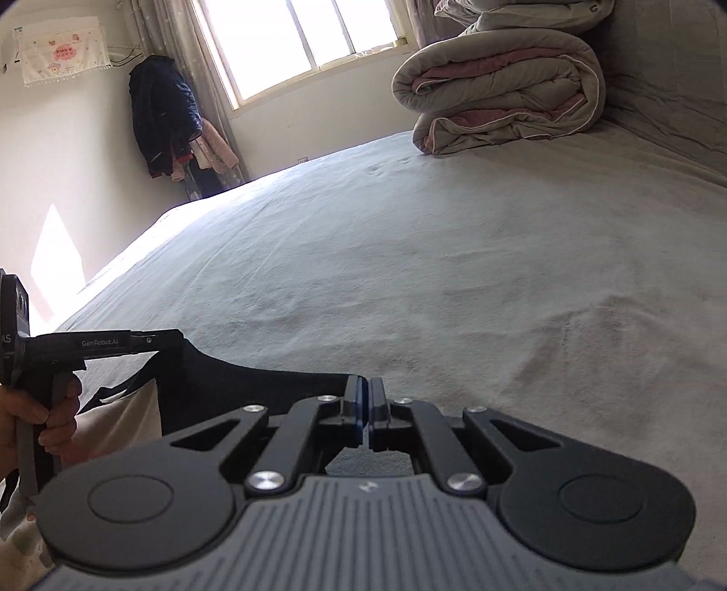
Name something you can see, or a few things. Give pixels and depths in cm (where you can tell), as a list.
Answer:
- black garment [255,387]
- folded duvet [500,91]: 60.8 cm

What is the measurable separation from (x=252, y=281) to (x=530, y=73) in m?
0.710

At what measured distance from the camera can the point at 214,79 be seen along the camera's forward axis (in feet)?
6.548

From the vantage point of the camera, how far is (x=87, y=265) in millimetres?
1582

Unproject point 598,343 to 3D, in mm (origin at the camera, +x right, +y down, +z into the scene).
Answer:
(158, 28, 189)

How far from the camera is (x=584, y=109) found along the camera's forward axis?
20.91 inches

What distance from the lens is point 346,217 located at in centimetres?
54.8

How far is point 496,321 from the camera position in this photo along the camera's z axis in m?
0.244

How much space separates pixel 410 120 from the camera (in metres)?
2.052

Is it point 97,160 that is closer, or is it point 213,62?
point 97,160

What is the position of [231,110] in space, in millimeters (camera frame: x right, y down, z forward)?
(-1041, -1478, 2167)

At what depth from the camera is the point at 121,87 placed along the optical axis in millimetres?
1702

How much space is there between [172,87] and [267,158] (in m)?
0.969

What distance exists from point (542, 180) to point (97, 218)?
2412mm

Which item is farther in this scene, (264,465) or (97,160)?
(97,160)

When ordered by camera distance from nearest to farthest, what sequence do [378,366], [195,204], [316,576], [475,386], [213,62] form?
[316,576], [475,386], [378,366], [195,204], [213,62]

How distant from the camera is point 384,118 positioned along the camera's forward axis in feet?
6.840

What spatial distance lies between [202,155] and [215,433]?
8.622ft
